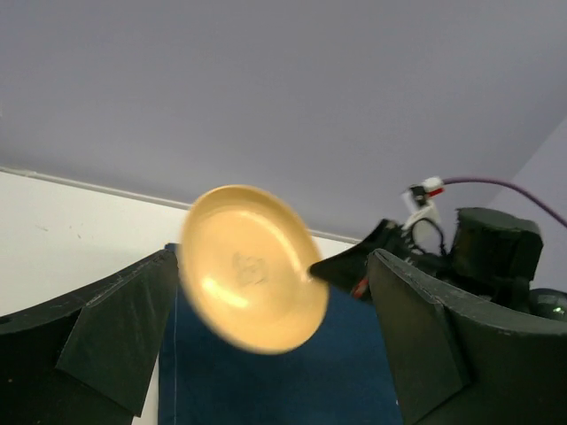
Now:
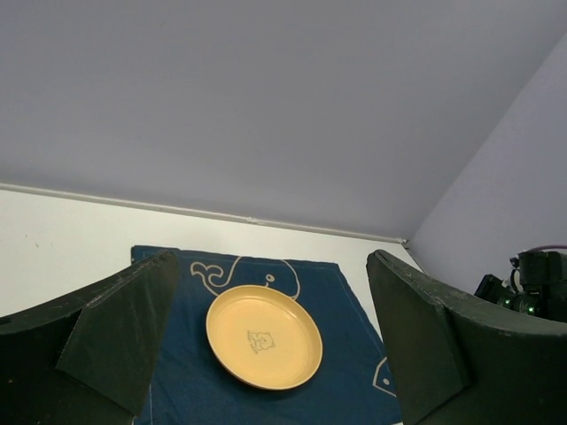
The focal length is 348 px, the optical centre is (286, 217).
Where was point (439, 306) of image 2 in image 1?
on the gripper
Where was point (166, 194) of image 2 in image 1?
[200, 194]
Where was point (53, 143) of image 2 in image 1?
[99, 141]
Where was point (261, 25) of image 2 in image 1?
[304, 33]
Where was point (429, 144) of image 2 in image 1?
[468, 159]
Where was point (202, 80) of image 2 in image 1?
[243, 85]
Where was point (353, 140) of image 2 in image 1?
[389, 151]
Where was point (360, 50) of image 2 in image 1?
[402, 61]
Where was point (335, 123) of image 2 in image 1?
[372, 133]
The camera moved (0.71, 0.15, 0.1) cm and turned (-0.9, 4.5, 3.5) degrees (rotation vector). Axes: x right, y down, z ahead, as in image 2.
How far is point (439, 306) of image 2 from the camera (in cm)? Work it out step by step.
In image 1: it moves with the camera, so can't triangulate
Depth by eye ≈ 8.3 cm
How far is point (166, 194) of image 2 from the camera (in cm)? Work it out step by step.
In image 1: (200, 194)
Lens distortion: small
Corrected for the turn = (200, 194) rotated by (0.9, -4.5, -3.5) degrees = (169, 194)
Parallax in x = 169 − 166 = 3 px, too small to triangulate
Depth by eye ≈ 76.4 cm
